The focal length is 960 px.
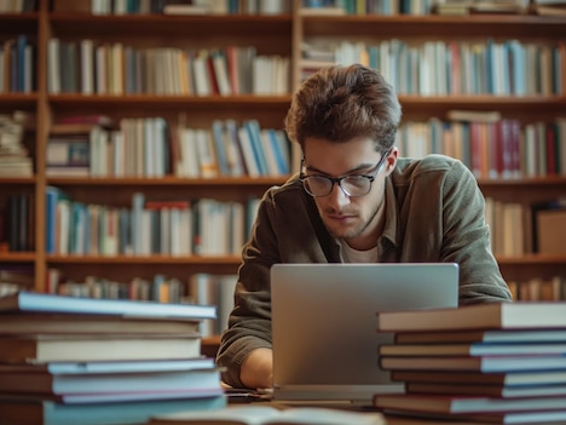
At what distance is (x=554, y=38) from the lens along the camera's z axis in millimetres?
4595

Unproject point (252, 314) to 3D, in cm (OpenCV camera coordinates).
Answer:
(-7, 22, 205)

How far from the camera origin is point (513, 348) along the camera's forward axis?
1.01m

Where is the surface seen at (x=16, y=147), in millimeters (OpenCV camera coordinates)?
(-1191, -292, 4335)

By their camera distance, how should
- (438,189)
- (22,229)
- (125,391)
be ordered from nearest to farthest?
(125,391), (438,189), (22,229)

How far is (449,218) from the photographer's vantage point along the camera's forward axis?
202 centimetres

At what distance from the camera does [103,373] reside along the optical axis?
1.00 m

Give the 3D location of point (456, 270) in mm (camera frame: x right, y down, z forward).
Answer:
(245, 82, 1353)

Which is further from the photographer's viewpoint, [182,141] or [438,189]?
[182,141]

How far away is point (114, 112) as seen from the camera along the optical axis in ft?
14.9

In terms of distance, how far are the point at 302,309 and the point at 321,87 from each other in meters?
0.62

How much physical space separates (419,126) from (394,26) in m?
0.52

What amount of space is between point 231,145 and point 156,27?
69cm

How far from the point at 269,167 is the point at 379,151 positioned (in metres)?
2.40

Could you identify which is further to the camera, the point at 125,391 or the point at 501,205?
the point at 501,205

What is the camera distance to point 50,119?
4.44 meters

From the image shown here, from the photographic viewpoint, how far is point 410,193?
2.07m

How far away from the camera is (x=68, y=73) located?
4360 mm

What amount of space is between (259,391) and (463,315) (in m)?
0.63

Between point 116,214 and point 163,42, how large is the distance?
0.87 m

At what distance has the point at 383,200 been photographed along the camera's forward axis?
208 centimetres

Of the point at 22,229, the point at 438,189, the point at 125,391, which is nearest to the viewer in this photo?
the point at 125,391

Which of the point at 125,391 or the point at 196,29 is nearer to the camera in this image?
the point at 125,391
